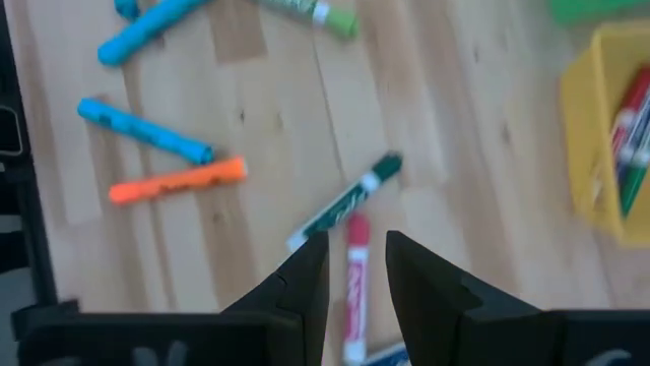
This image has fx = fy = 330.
How much further along its pointing direction must the tool tip go to reach the level of the red marker located at (x=354, y=285)?

12.8 centimetres

My camera shows the red marker located at (x=354, y=285); should I move up or down in this frame to point straight at it?

down

